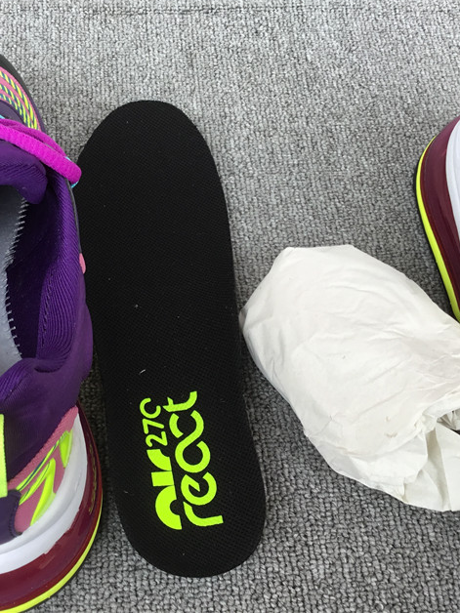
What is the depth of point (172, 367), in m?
0.355
